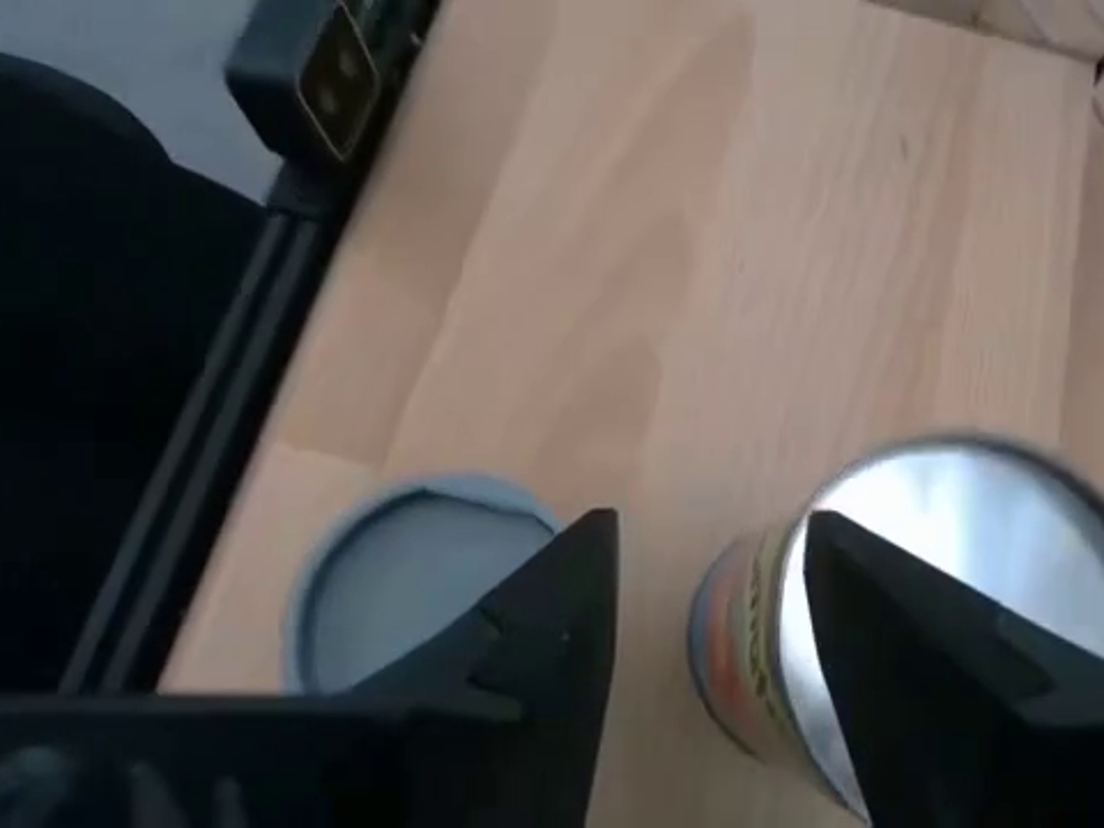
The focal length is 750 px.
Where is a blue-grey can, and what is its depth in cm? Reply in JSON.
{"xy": [405, 585], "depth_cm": 15.0}
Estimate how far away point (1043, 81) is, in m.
0.278
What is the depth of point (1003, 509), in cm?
12.7
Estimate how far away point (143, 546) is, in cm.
24.4
